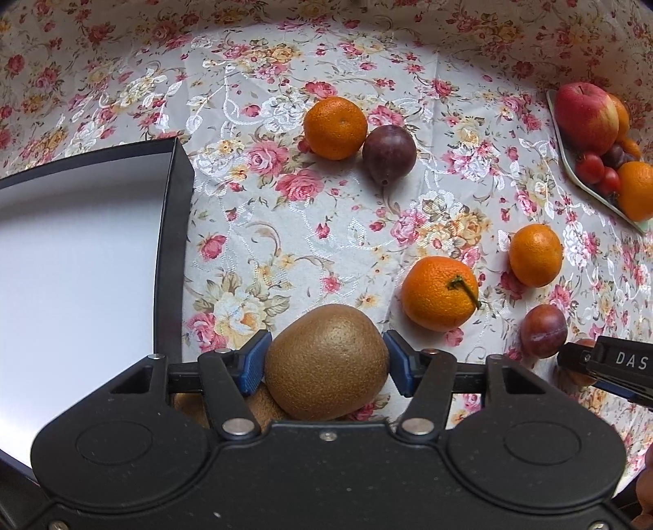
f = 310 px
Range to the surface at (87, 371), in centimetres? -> 13.7 cm.
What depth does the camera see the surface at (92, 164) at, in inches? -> 5.4 in.
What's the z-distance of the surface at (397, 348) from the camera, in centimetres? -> 11.4 cm.
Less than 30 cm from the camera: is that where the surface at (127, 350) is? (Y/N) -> Y.
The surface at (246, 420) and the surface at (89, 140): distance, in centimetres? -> 25.8 cm.
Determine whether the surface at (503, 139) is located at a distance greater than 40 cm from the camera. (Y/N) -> N.
